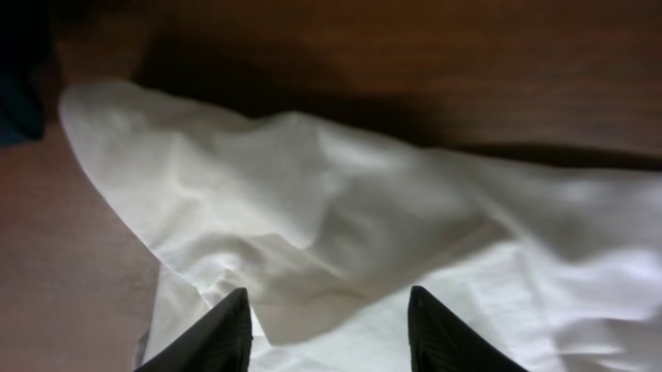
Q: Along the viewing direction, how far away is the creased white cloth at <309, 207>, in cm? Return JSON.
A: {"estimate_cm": 13.3}
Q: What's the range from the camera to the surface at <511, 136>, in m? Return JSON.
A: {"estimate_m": 0.141}
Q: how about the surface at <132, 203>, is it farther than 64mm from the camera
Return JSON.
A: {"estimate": true}
